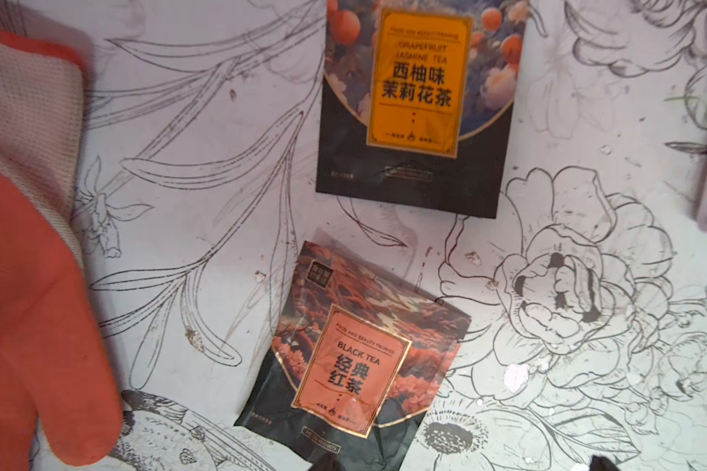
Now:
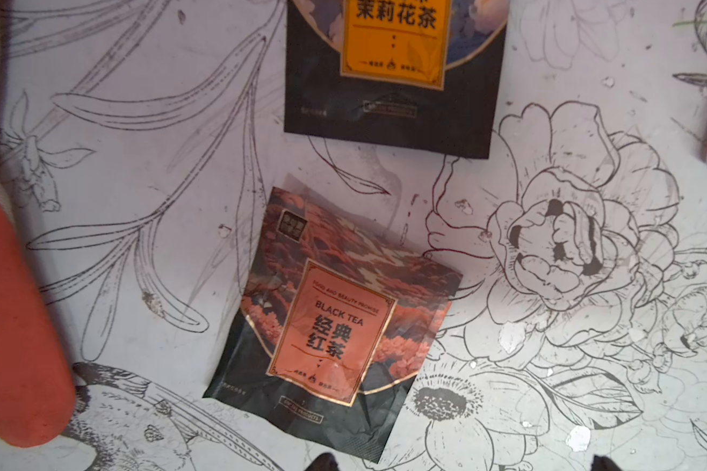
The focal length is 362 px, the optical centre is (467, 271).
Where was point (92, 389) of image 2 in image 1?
[137, 414]
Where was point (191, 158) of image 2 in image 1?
[234, 213]
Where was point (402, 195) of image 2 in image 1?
[417, 248]
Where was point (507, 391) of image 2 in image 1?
[511, 428]
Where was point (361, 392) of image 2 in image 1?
[376, 425]
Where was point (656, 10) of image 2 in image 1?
[649, 87]
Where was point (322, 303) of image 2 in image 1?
[344, 343]
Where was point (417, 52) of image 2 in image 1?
[434, 126]
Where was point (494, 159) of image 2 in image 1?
[501, 217]
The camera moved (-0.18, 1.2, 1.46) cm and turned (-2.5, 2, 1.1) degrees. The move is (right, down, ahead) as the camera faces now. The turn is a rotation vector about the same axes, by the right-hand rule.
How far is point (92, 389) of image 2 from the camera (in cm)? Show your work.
Same point in image 1: (137, 414)
Lens distortion: small, but non-square pixels can throw off triangulation
Estimated depth ≈ 15.0 cm
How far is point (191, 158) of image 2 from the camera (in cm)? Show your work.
Same point in image 1: (234, 213)
Lens distortion: small, but non-square pixels can throw off triangulation
Estimated depth ≈ 13.6 cm
